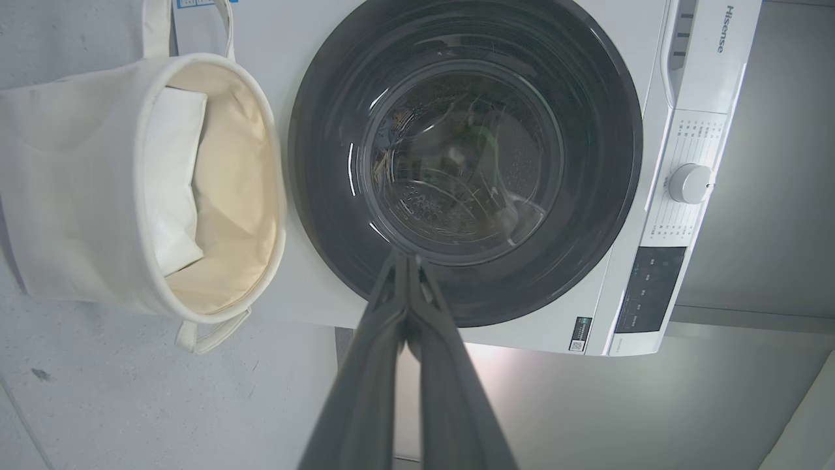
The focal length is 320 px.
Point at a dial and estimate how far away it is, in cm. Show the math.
Position in the image: (691, 181)
Edges: (687, 203), (696, 164)
Apparent size = sqrt((696 - 687)^2 + (203 - 164)^2) = 40 px
Actual size ≈ 4.6 cm
Distance from the camera = focal length * actual size / apparent size = 320 * 4.6 / 40 = 36.8 cm
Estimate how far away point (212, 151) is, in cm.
40.1
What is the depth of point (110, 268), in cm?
26.0
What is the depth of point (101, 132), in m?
0.237
